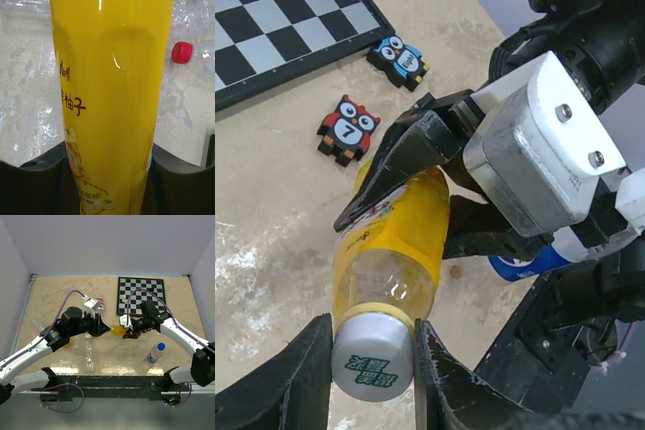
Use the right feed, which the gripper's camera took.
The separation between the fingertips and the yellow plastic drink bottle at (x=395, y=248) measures 4.2cm.
